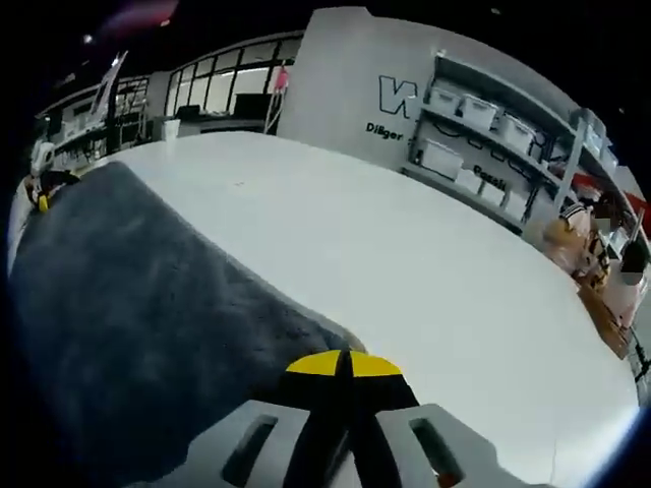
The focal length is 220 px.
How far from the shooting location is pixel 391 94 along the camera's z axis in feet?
6.138

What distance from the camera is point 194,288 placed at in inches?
4.89

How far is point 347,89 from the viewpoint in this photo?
2.021 metres

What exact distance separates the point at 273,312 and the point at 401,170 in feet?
7.982

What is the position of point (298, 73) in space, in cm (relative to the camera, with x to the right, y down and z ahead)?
(-48.9, -228.9, 199.5)

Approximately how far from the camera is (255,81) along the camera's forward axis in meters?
2.812

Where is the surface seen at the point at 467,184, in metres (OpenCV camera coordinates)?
(1.188, -0.627, 1.629)

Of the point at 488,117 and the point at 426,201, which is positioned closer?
the point at 426,201

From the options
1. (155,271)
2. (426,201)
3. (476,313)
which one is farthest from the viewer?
(426,201)

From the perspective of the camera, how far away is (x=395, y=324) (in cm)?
15.2

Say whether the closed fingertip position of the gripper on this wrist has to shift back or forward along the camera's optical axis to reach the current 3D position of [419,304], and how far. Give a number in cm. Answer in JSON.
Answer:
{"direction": "forward", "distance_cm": 5.0}

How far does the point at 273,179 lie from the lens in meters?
0.346

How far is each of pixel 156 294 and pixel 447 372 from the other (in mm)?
212

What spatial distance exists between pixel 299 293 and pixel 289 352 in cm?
5.3

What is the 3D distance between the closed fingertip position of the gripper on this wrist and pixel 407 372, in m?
0.042

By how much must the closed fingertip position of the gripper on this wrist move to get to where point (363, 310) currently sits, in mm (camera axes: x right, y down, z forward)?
(9, -12, 30)

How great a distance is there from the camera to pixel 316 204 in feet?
0.970

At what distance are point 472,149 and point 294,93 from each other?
2244 mm

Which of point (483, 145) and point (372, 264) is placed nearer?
point (372, 264)

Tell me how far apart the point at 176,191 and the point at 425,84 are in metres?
2.541

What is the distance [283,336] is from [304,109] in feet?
9.505

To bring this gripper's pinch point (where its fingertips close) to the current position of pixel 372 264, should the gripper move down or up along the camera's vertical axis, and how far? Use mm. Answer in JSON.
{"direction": "up", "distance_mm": 44}

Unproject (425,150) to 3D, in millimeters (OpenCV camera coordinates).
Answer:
(817, -944, 1703)

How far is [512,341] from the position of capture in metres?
0.158

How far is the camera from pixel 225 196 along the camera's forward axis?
0.841ft

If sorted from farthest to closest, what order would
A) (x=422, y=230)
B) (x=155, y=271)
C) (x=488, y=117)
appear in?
(x=488, y=117) → (x=422, y=230) → (x=155, y=271)

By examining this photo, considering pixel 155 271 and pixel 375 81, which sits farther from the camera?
pixel 375 81
